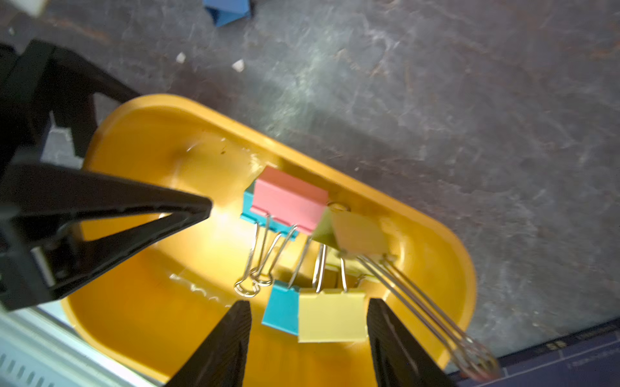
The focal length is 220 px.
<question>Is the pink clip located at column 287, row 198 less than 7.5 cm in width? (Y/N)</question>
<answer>Y</answer>
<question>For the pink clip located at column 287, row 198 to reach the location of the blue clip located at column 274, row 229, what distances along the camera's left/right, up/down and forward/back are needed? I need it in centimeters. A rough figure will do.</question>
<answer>Left by 1 cm; down by 3 cm; forward by 4 cm</answer>
